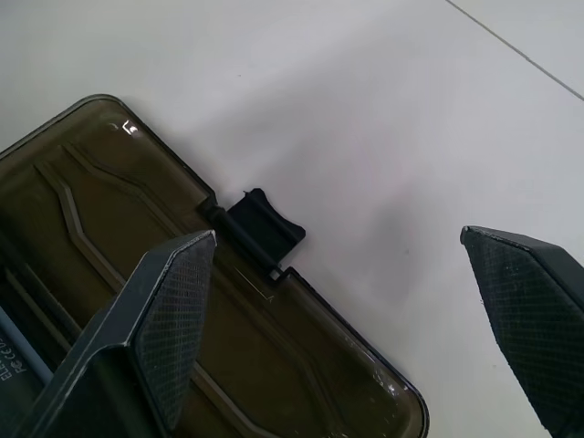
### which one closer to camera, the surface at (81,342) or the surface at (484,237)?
It looks like the surface at (81,342) is nearer.

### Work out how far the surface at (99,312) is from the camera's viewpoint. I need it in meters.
Depth: 0.062 m.

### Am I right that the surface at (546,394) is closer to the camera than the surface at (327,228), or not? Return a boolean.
True

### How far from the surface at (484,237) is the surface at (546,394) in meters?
About 0.037 m apart.

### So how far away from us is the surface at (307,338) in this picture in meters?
The surface at (307,338) sits about 0.150 m away.

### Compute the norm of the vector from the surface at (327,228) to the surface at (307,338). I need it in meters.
Estimated: 0.051 m.

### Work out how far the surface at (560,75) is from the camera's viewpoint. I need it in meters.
It's 0.218 m away.

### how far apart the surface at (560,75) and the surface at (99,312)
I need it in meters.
Looks like 0.275 m.

